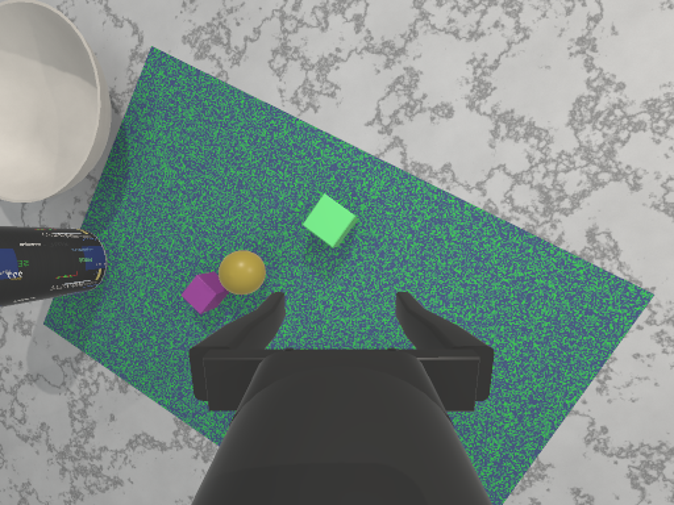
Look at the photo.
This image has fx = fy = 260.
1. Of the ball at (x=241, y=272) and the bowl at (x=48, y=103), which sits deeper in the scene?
The bowl
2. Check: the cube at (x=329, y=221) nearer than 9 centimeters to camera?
No
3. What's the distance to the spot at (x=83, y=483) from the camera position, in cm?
32.6 centimeters
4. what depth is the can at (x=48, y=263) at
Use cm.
24.5 centimeters
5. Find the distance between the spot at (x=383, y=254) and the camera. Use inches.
9.8 inches
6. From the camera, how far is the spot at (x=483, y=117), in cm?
23.1 centimeters
